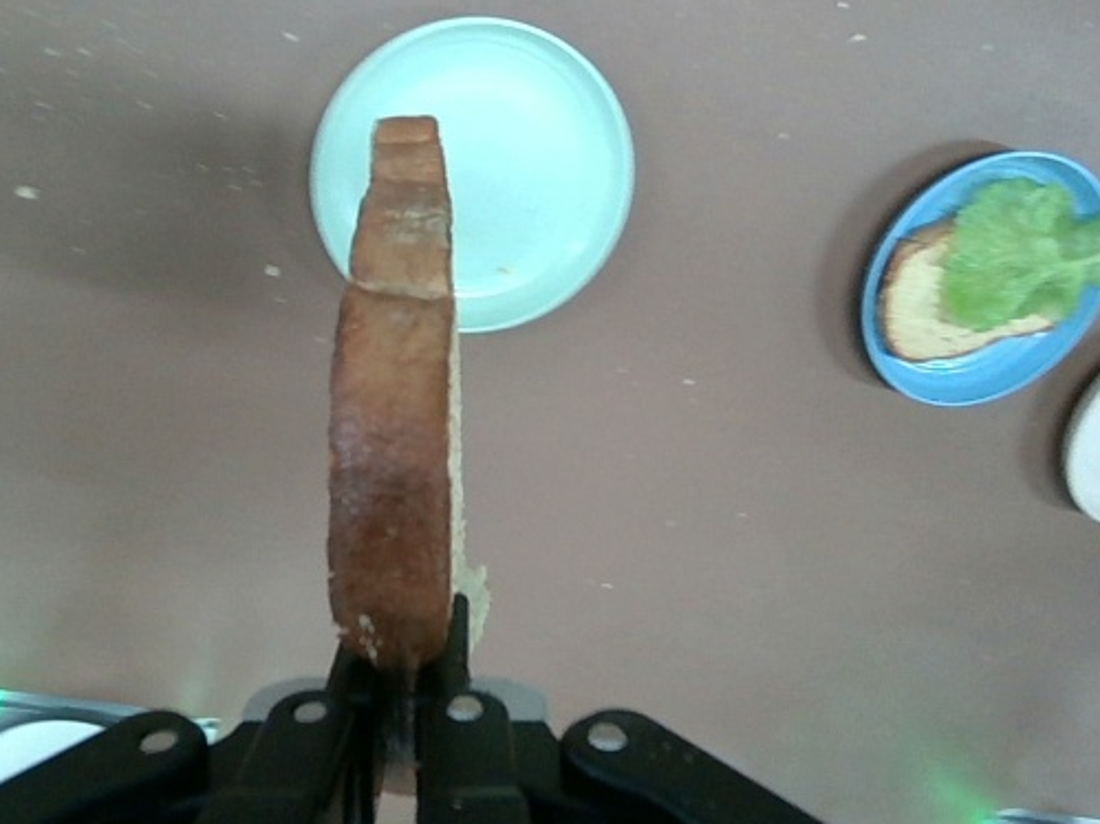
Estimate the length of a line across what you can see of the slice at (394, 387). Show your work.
Actual size ≈ 8.9 cm
Endpoints: (394, 117), (394, 670)
Apparent size = 670 − 117 = 553 px
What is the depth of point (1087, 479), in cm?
73.3
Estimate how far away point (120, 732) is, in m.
0.110
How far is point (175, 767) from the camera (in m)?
0.106
